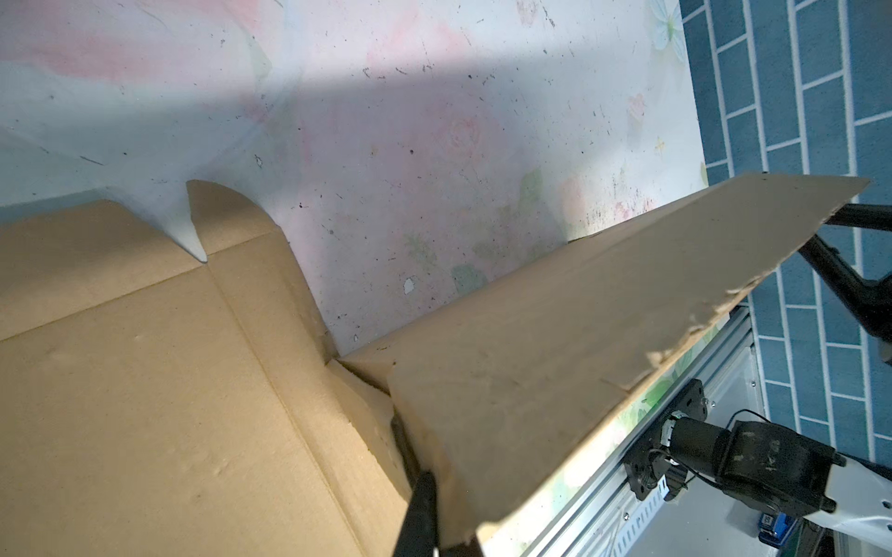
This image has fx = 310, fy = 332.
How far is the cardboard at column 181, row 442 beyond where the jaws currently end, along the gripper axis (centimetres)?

~8.2 centimetres

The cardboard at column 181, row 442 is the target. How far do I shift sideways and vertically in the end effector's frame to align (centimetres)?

15.9 centimetres left, then 7.4 centimetres down

